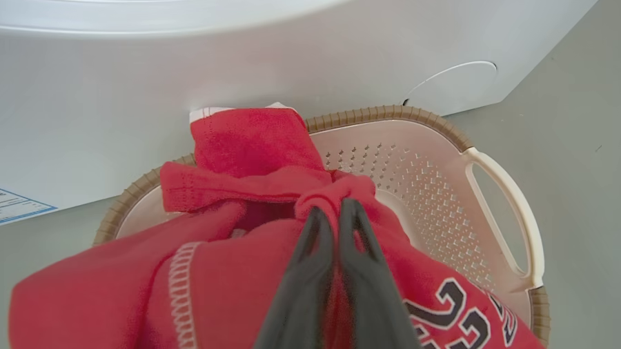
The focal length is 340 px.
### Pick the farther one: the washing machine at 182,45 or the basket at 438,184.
basket

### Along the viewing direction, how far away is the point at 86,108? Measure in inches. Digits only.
8.4

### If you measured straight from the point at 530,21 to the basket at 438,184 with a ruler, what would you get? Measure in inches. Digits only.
6.0

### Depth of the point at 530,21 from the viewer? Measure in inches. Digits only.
9.8

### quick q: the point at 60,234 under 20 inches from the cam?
Yes

